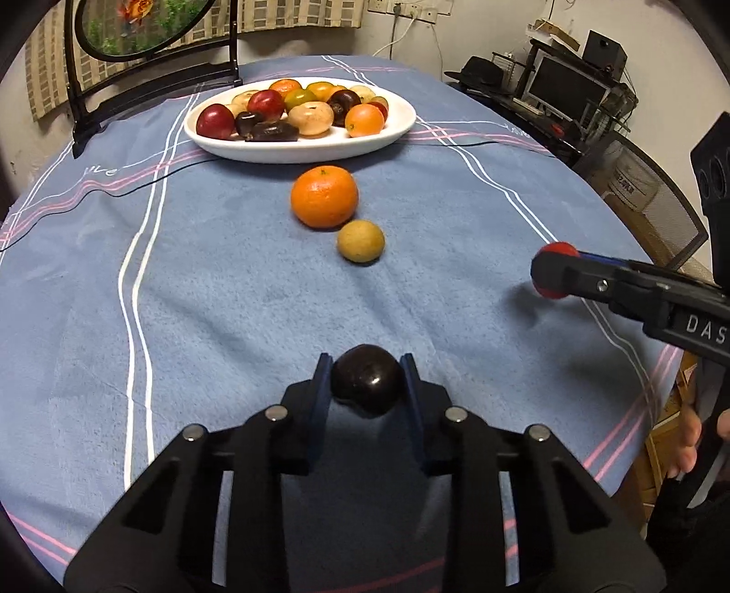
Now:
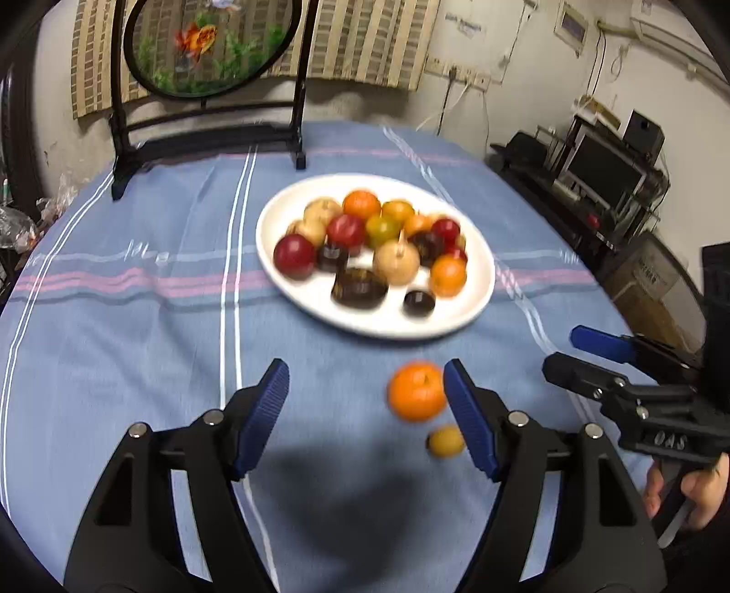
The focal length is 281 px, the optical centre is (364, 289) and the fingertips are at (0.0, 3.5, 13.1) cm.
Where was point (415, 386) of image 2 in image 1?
[313, 179]
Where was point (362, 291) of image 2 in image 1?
[272, 130]
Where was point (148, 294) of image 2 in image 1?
[95, 191]
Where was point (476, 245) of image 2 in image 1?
[399, 106]
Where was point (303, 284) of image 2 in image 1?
[222, 141]
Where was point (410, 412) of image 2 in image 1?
[310, 207]
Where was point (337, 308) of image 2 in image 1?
[249, 146]
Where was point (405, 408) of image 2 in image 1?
[305, 204]
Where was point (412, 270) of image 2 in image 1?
[324, 117]
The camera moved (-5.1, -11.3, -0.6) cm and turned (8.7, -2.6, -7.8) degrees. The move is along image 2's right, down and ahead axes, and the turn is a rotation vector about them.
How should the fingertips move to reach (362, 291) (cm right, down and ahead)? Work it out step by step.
In image 1: (272, 130)
Lens distortion: too large to triangulate
Estimated depth ≈ 23.2 cm
Right of the camera = (x - centre x) × depth / focal length = (362 - 364) × 23.2 / 281 = -0.2 cm
Down from the camera = (y - centre y) × depth / focal length = (291 - 289) × 23.2 / 281 = 0.2 cm
Offset = (right, down, depth) - fingertips = (-0.2, 0.2, 23.2) - (0.0, 3.5, 13.1) = (-0.2, -3.3, 10.1) cm
Would closing now pinch that exact spot? no
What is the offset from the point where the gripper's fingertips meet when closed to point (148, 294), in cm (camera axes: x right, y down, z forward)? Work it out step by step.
In image 1: (95, 191)
Lens distortion: too large to triangulate
Estimated depth ≈ 20.4 cm
Right of the camera ≈ -20.0 cm
Down from the camera ≈ 0.5 cm
Offset = (right, down, depth) - fingertips = (-20.0, 0.5, 20.4) - (0.0, 3.5, 13.1) = (-20.0, -3.0, 7.3) cm
Would closing now pinch that exact spot? no
